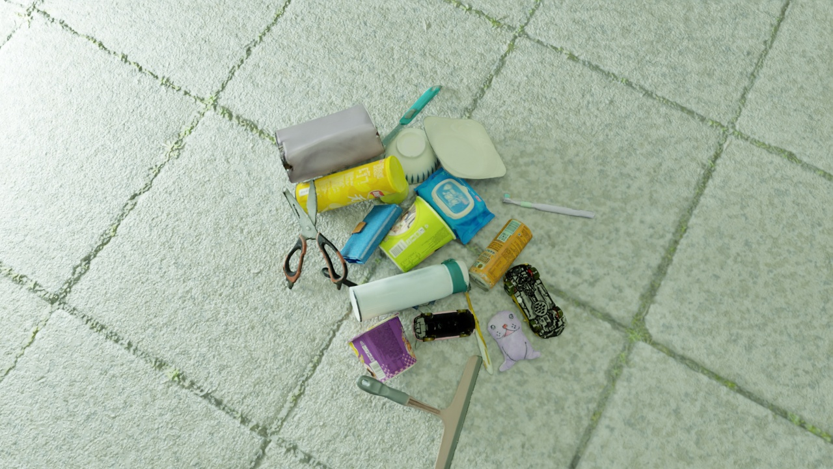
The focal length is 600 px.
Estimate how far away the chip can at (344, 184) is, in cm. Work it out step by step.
Edge pixels: (301, 206), (405, 176)
Actual size parallel to the image plane ≈ 21.1 cm
Apparent size = √((405 - 301)² + (206 - 176)²) = 108 px
Depth = focal length × actual size / apparent size = 600 × 21.1 / 108 = 117.2 cm
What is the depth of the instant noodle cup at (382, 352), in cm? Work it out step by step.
Edge pixels: (358, 359), (405, 333)
Actual size parallel to the image plane ≈ 9.8 cm
Apparent size = √((405 - 358)² + (359 - 333)²) = 54 px
Depth = focal length × actual size / apparent size = 600 × 9.8 / 54 = 108.9 cm
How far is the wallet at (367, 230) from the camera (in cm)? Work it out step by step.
Edge pixels: (391, 203), (348, 262)
Actual size parallel to the image plane ≈ 14.1 cm
Apparent size = √((391 - 348)² + (262 - 203)²) = 73 px
Depth = focal length × actual size / apparent size = 600 × 14.1 / 73 = 115.9 cm
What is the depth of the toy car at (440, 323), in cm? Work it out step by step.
Edge pixels: (412, 328), (475, 321)
Actual size parallel to the image plane ≈ 11.8 cm
Apparent size = √((475 - 412)² + (328 - 321)²) = 63 px
Depth = focal length × actual size / apparent size = 600 × 11.8 / 63 = 112.4 cm
